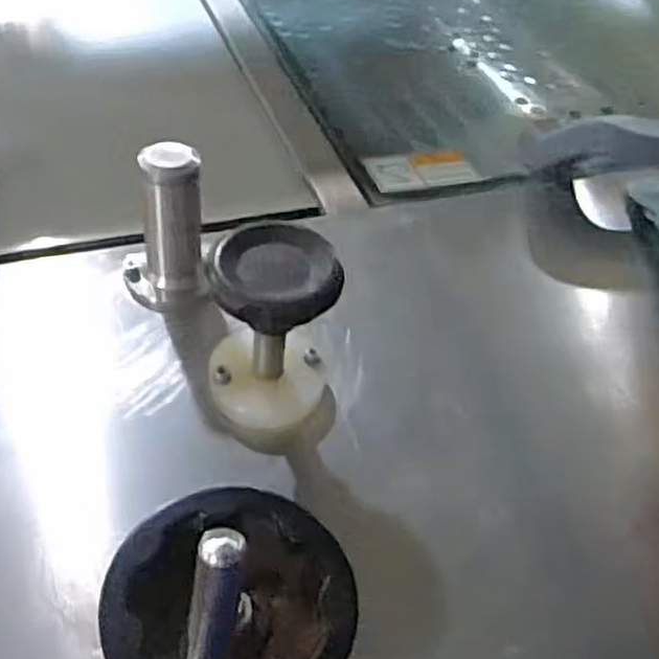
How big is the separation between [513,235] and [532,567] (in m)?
0.273

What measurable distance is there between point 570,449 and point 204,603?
0.310 metres

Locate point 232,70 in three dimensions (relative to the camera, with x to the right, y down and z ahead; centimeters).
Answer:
(-10.2, -27.4, 79.0)

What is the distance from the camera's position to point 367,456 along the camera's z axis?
18.40 inches

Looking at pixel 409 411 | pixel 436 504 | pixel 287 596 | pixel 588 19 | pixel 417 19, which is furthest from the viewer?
pixel 588 19

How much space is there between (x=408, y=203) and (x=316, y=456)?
0.271m

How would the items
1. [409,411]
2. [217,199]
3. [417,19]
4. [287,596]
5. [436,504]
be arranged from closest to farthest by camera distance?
[287,596], [436,504], [409,411], [217,199], [417,19]

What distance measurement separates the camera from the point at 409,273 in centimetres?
58.2

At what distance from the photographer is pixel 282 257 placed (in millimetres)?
422

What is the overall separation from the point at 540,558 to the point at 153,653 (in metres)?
0.248

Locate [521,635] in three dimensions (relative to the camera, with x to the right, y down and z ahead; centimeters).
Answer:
(10.0, 16.0, 41.2)

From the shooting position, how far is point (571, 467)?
0.485 metres

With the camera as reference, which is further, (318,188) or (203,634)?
(318,188)

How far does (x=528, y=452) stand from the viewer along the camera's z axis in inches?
19.25

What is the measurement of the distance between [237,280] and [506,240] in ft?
0.914

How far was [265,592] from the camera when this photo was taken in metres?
0.319

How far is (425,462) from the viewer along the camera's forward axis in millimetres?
471

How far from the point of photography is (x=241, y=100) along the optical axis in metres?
0.743

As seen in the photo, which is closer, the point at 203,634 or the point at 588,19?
the point at 203,634

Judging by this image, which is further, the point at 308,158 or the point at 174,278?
the point at 308,158

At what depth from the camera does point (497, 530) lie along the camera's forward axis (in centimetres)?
45.5

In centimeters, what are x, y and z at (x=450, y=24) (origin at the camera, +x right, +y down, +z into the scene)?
(14.8, -37.6, 92.5)

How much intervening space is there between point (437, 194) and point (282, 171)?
138mm
